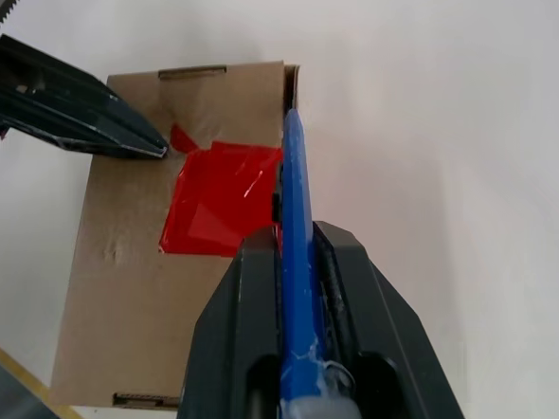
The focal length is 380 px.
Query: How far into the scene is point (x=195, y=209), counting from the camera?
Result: 5.3 inches from the camera.
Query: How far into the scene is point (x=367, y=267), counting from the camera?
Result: 2.8 inches from the camera.
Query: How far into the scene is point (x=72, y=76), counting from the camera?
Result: 5.1 inches from the camera.
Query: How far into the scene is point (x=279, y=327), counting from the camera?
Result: 2.5 inches from the camera.
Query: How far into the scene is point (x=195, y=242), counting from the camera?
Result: 5.1 inches from the camera.
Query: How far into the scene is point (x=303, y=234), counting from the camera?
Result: 3.2 inches from the camera.
